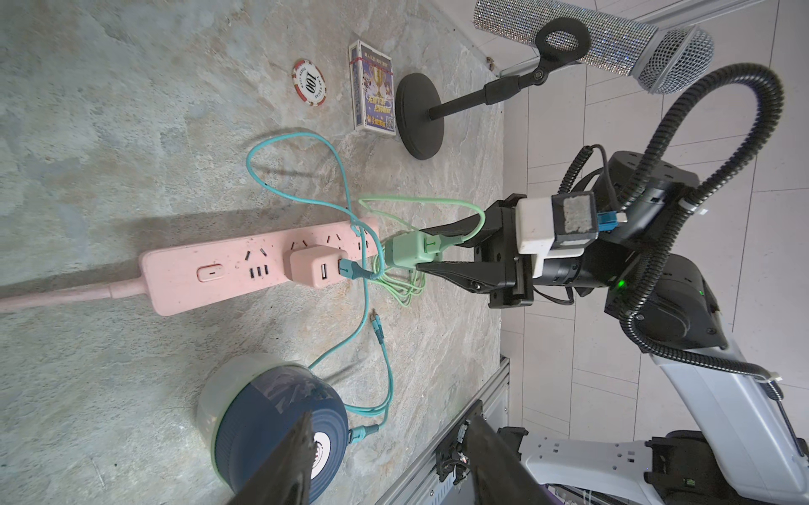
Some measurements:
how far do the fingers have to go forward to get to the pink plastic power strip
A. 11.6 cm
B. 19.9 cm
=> A
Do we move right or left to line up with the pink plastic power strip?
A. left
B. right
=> A
